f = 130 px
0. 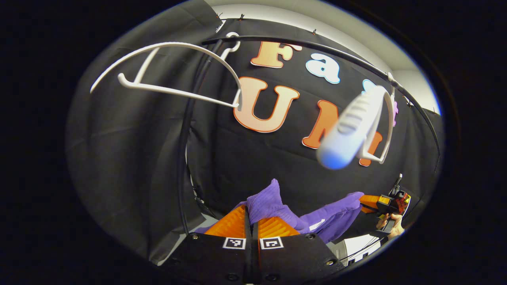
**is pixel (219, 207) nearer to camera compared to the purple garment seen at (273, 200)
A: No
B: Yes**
A

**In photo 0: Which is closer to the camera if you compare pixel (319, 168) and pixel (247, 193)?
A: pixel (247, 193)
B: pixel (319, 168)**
B

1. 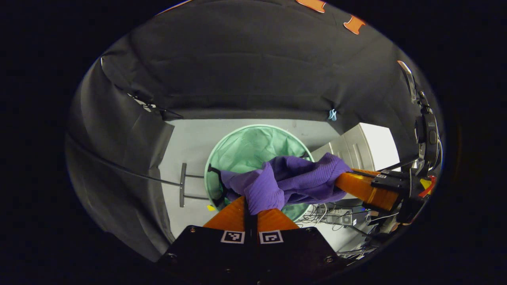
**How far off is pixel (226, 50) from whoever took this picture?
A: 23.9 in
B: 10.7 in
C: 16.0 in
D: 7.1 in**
C

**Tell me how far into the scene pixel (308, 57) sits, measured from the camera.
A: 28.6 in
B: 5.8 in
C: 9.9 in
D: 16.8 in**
D

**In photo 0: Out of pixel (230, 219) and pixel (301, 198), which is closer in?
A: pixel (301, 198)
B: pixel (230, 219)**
B

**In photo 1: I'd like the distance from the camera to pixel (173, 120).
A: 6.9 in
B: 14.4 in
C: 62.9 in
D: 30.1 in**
D

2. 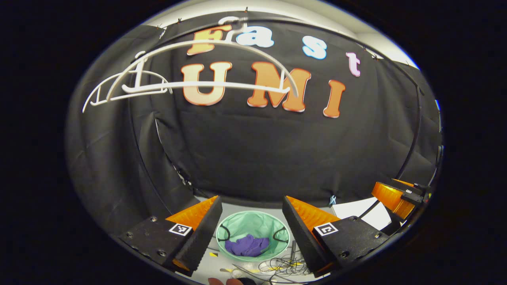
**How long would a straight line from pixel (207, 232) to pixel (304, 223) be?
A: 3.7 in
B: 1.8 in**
A

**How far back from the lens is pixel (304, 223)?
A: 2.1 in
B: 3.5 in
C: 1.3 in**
B

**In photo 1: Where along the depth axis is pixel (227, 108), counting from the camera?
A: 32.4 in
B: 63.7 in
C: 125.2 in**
A

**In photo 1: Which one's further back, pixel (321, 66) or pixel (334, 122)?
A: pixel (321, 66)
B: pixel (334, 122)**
B

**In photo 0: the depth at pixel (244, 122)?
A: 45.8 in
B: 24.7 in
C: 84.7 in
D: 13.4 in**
B

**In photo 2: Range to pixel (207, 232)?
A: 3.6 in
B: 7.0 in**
A

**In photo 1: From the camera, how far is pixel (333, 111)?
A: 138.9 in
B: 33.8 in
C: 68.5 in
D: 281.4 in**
B

